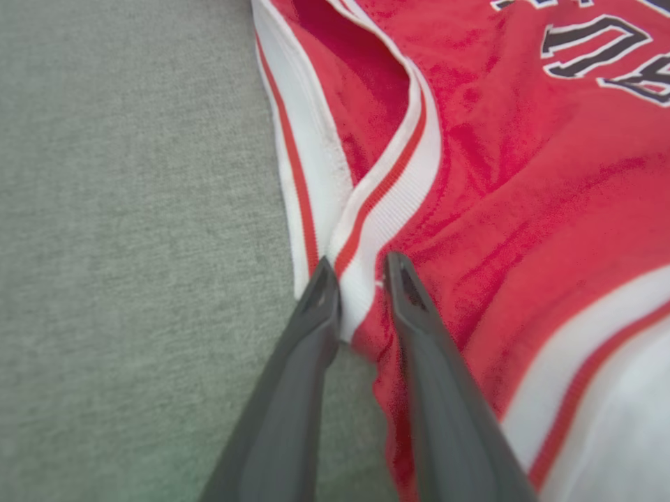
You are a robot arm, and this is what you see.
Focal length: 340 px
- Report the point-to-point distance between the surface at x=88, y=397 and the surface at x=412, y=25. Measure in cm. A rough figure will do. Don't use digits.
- Seventeen centimetres
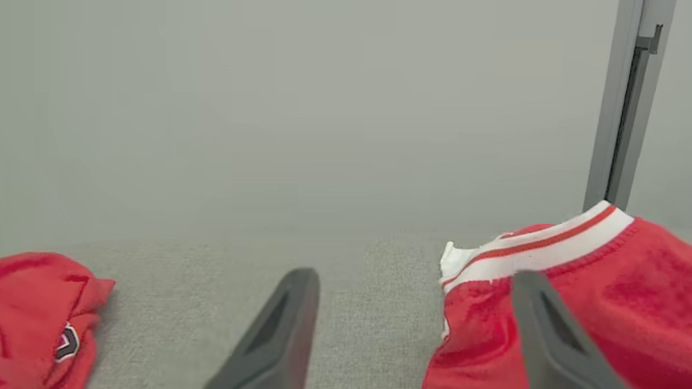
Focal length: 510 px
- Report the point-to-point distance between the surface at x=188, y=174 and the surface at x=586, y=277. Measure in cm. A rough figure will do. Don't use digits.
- Sixty-one centimetres
